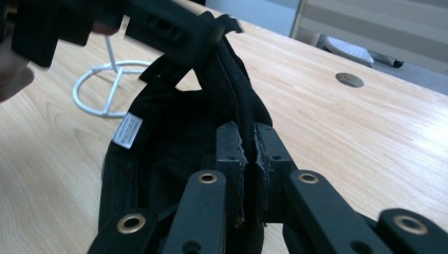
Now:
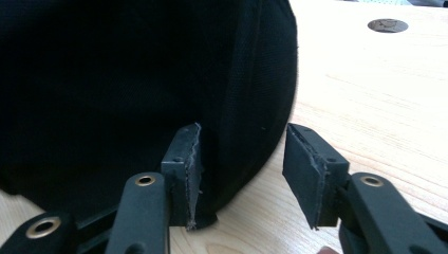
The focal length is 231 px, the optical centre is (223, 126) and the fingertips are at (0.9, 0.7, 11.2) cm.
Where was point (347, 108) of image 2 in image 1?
[310, 142]
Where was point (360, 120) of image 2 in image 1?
[319, 153]
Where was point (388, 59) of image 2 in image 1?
[345, 108]
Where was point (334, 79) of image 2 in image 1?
[304, 117]
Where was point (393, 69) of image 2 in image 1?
[348, 117]
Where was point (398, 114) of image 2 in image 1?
[347, 154]
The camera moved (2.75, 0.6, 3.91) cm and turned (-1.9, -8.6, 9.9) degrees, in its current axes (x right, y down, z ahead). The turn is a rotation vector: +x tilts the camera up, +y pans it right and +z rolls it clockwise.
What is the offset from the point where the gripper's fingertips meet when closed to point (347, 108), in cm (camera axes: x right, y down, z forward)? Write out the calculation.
In image 1: (310, 142)
Lens distortion: small
Corrected for the turn = (310, 142) rotated by (1.9, 8.6, -9.9) degrees = (353, 116)
Shift in y = 116 - 108 = 8 px, too small to triangulate
Depth by eye: about 22.2 cm
Right of the camera = (x - centre x) * depth / focal length = (347 - 223) * 22.2 / 231 = 11.9 cm
Down from the camera = (y - centre y) * depth / focal length = (108 - 126) * 22.2 / 231 = -1.7 cm
Offset = (right, down, depth) - fingertips = (11.9, -1.7, 22.2) - (0.9, 0.7, 11.2) = (11.0, -2.4, 11.0) cm
Between the fingers? no
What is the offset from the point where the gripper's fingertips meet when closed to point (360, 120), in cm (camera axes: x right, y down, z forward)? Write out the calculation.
In image 1: (319, 153)
Lens distortion: small
Corrected for the turn = (319, 153) rotated by (1.9, 8.6, -9.9) degrees = (365, 126)
Shift in y = 126 - 120 = 6 px, too small to triangulate
Depth by eye: about 20.9 cm
Right of the camera: about 12.6 cm
Down from the camera: about -0.6 cm
Offset = (right, down, depth) - fingertips = (12.6, -0.6, 20.9) - (0.9, 0.7, 11.2) = (11.7, -1.3, 9.7) cm
Between the fingers? no
